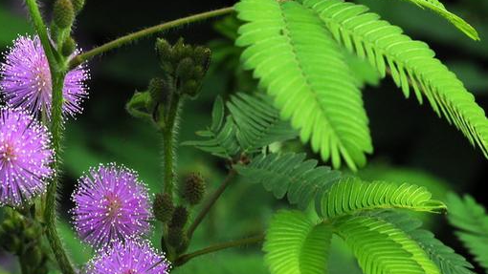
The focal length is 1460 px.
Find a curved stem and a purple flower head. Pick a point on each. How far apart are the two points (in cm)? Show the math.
Curved stem: pixel (147, 33), depth ≈ 31.0 cm
Purple flower head: pixel (7, 156), depth ≈ 30.4 cm
Gap across the image ≈ 3.9 cm
Depth gap = 31.0 - 30.4 = 0.6 cm
Total distance = sqrt(gap across the image^2 + depth gap^2) = sqrt(3.9^2 + 0.6^2) = 3.9 cm
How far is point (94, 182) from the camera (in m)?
0.333
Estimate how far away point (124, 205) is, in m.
0.330
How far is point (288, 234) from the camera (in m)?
0.312
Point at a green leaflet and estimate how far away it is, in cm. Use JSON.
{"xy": [374, 198], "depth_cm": 31.3}
